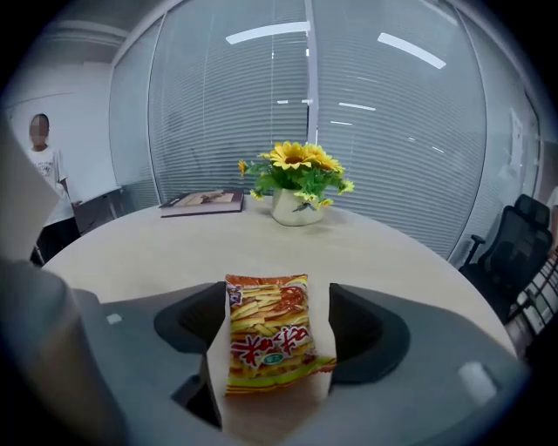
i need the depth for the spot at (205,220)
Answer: The spot at (205,220) appears at a camera distance of 29.3 cm.
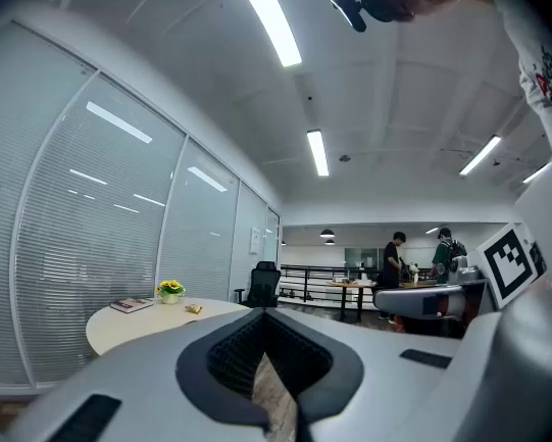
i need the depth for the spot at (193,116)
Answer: The spot at (193,116) appears at a camera distance of 150.5 cm.
